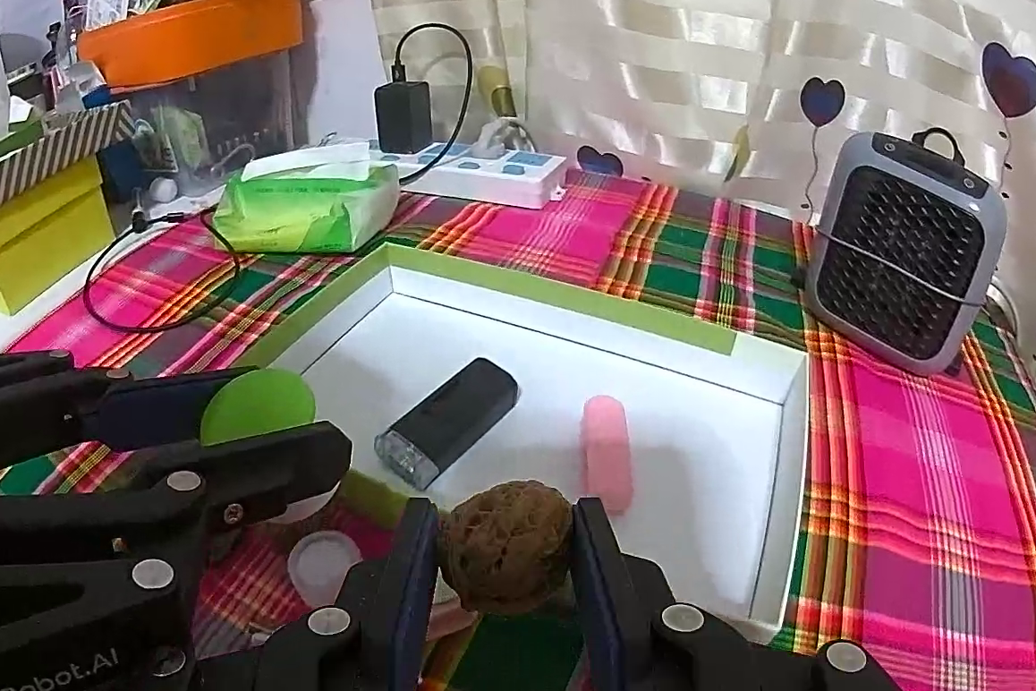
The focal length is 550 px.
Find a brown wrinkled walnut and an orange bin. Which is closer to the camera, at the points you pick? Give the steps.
Brown wrinkled walnut: pixel (508, 541), depth: about 10.4 cm
Orange bin: pixel (195, 37), depth: about 39.5 cm
Depths: 10.4 < 39.5
Answer: brown wrinkled walnut
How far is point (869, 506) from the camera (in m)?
0.209
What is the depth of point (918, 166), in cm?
22.5
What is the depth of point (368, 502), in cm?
19.7
